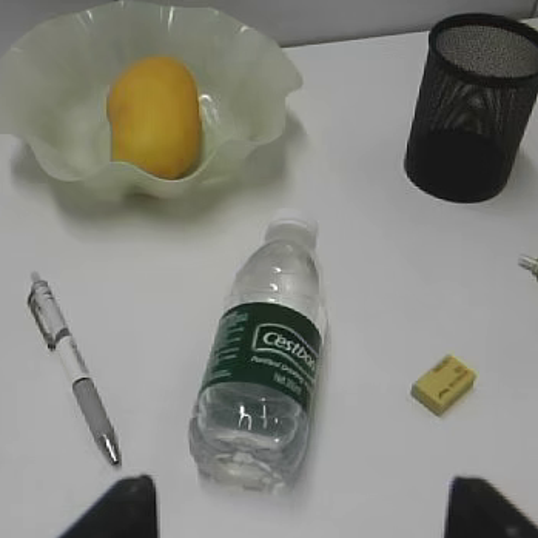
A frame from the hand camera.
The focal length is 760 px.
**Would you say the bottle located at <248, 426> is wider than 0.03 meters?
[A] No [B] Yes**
[B]

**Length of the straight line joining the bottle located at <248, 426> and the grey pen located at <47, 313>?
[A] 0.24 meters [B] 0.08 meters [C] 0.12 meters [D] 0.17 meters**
[D]

